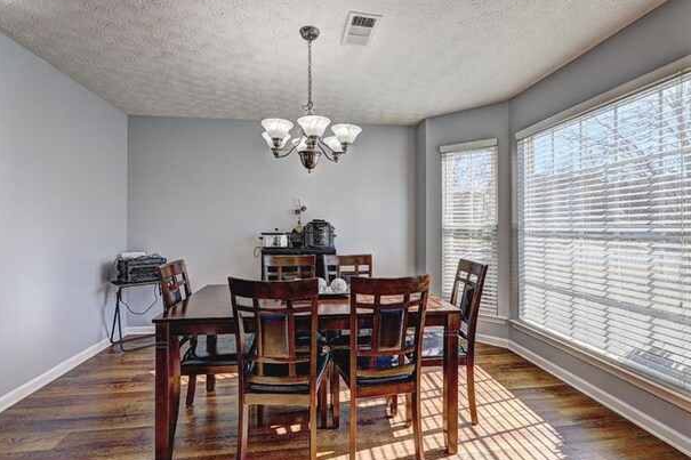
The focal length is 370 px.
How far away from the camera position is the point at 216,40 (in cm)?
262

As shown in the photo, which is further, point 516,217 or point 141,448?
point 516,217

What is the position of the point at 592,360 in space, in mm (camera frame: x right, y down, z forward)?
(1814, 957, 2774)

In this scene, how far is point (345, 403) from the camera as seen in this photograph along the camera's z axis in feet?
8.99

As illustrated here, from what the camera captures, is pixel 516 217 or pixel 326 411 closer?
pixel 326 411

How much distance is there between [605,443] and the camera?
7.29 ft

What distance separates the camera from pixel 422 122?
14.9 feet

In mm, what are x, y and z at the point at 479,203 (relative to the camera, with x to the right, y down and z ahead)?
(1474, -291, 4132)

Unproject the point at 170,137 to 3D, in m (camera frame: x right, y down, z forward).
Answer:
(-2.10, -1.11, 4.46)

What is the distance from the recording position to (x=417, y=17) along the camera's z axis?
91.9 inches

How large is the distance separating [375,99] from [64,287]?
3.38 metres

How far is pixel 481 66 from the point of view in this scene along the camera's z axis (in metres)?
3.07

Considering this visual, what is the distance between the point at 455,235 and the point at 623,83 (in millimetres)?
2144

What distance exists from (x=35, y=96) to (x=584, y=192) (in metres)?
4.35

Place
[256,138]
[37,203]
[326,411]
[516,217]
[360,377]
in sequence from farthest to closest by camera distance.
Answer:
[256,138] > [516,217] > [37,203] > [326,411] > [360,377]

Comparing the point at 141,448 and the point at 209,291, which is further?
the point at 209,291

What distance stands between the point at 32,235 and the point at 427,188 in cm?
378

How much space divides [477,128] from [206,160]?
125 inches

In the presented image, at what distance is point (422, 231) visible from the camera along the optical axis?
458 centimetres

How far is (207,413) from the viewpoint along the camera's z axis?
258cm

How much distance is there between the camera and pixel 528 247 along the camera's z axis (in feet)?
11.9

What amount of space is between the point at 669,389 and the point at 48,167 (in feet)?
15.3

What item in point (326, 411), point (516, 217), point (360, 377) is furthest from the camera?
point (516, 217)
